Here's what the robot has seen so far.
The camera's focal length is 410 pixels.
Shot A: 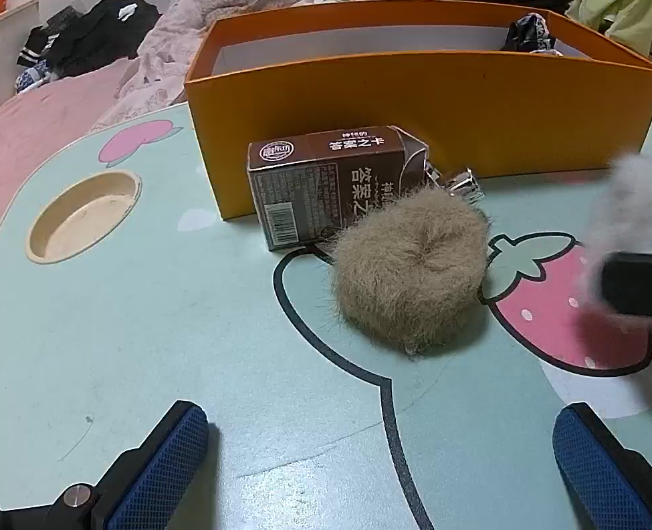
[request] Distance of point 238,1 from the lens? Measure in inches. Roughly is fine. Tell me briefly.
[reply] Point 238,1 sits 35in from the camera.
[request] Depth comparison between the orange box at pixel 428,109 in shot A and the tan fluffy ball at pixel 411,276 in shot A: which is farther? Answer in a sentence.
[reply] Of the orange box at pixel 428,109 in shot A and the tan fluffy ball at pixel 411,276 in shot A, the one with the larger depth is the orange box.
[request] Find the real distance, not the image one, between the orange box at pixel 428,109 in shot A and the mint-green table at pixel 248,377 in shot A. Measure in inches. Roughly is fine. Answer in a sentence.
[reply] The distance from the orange box at pixel 428,109 in shot A to the mint-green table at pixel 248,377 in shot A is 5in.
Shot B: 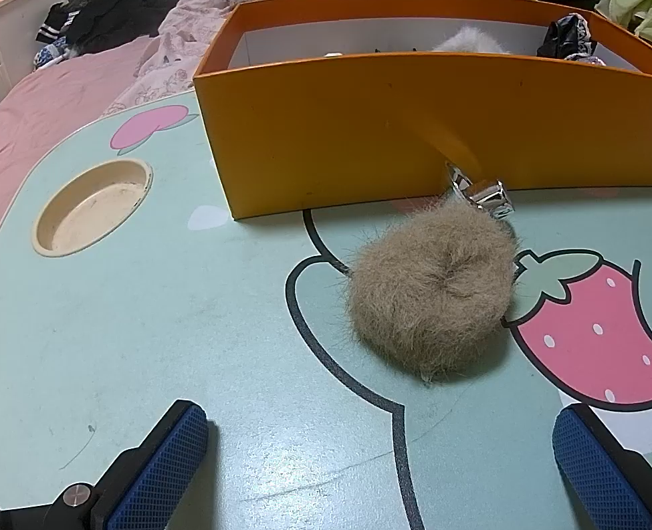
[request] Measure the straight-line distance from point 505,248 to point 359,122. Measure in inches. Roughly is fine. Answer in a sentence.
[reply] In the real scene, point 505,248 and point 359,122 are separated by 3in, point to point.
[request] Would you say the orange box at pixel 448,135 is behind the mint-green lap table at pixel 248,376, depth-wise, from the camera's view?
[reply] yes
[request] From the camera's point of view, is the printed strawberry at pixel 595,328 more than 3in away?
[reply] yes
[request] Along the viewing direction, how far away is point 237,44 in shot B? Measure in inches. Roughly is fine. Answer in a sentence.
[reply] The range from the camera to point 237,44 in shot B is 8in.
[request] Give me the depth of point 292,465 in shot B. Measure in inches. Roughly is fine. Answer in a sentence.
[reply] From where the picture was taken, point 292,465 in shot B is about 4in away.
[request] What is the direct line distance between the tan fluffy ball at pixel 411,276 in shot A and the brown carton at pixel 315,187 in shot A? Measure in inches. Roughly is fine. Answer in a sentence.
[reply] As the crow flies, the tan fluffy ball at pixel 411,276 in shot A to the brown carton at pixel 315,187 in shot A is 2in.
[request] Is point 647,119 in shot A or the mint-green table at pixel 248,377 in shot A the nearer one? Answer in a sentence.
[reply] Between the mint-green table at pixel 248,377 in shot A and point 647,119 in shot A, the nearer to the camera turns out to be the mint-green table at pixel 248,377 in shot A.
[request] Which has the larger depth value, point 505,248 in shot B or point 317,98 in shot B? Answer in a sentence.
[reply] Between point 505,248 in shot B and point 317,98 in shot B, the more distant from the lens is point 317,98 in shot B.
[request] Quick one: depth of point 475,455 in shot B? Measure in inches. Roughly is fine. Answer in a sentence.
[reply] The distance between the camera and point 475,455 in shot B comes out to 4in.
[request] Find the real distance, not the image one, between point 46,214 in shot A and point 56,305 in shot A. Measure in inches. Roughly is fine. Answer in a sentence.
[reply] The 3D distance between point 46,214 in shot A and point 56,305 in shot A comes to 4in.
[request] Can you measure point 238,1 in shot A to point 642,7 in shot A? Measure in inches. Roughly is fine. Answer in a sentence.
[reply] The distance of point 238,1 in shot A from point 642,7 in shot A is about 40in.
